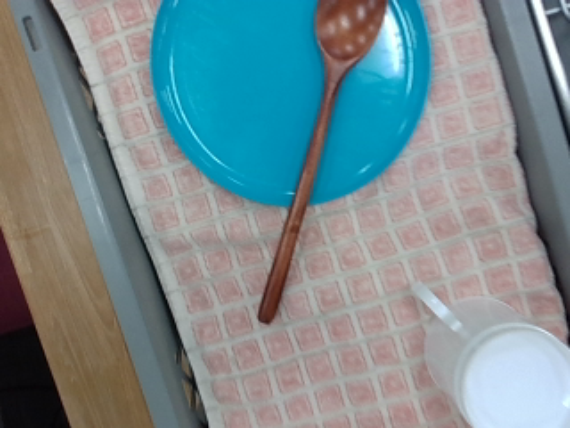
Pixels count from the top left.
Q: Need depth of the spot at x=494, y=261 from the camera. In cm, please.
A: 35.9 centimetres.
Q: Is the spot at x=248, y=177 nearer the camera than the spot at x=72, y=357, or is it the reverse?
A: The spot at x=248, y=177.
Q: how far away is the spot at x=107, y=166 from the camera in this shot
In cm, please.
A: 36.4 centimetres.
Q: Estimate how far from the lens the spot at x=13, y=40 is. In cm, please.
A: 44.2 centimetres.
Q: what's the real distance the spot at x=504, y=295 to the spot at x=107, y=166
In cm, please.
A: 27.7 centimetres.
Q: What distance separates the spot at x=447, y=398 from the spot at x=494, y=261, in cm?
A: 9.7 centimetres.
